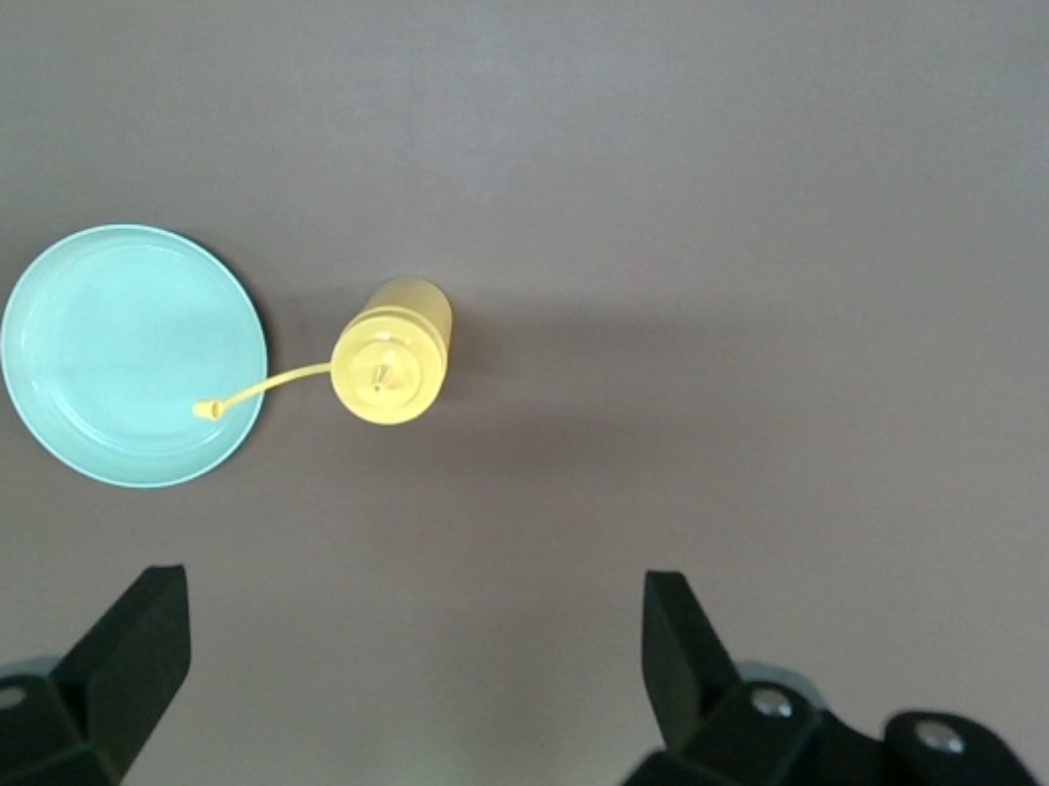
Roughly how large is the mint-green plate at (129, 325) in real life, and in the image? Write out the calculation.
True size: about 19.6 cm
Edge pixels: (1, 355), (265, 355)
Apparent size = 265 - 1 = 264 px
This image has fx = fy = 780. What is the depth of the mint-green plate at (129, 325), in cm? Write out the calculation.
Depth = focal length * true size / apparent size = 780 * 19.6 / 264 = 57.9 cm
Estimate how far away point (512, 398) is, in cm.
59.2
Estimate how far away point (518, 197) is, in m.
0.567
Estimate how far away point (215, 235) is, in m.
0.577
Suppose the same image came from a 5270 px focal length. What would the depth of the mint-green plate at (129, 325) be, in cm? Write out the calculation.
Depth = focal length * true size / apparent size = 5270 * 19.6 / 264 = 391.3 cm
